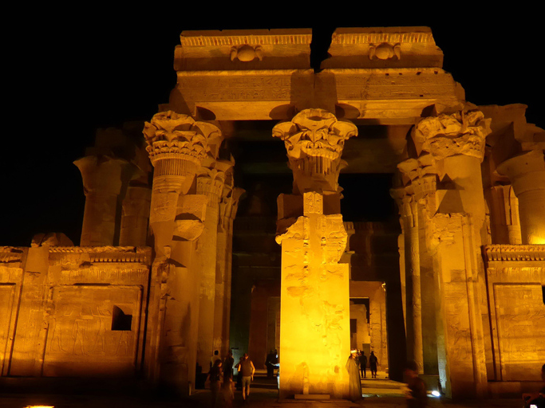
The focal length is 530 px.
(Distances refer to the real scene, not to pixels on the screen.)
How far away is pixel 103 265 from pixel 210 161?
13.7 ft

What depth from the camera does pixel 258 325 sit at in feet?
70.4

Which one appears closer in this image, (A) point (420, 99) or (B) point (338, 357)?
(B) point (338, 357)

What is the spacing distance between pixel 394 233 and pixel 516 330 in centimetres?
855

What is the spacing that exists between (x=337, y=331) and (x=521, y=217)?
7.49 m

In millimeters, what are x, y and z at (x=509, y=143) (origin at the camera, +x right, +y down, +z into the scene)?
(7018, -1786, 16030)

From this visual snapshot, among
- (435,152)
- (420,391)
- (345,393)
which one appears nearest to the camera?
(420,391)

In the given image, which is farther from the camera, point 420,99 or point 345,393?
point 420,99

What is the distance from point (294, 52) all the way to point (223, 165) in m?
3.85

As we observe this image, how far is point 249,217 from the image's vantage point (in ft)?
70.2

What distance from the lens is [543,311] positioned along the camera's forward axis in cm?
1224

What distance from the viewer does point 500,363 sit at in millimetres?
12091

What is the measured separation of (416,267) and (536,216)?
11.8 ft

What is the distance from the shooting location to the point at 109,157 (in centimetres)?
1599

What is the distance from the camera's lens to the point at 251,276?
20861 millimetres

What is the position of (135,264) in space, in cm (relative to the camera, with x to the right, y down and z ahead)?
(-331, 145, 1281)

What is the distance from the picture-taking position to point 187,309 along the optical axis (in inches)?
486

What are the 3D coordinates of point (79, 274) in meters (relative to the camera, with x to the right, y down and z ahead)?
(-4.69, 1.72, 12.88)

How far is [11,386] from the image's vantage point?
12.2 metres

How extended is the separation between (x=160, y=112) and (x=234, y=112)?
2013 mm

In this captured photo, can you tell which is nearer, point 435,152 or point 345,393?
point 345,393

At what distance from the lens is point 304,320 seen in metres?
11.5

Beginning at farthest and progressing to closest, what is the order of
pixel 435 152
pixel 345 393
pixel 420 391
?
pixel 435 152 → pixel 345 393 → pixel 420 391
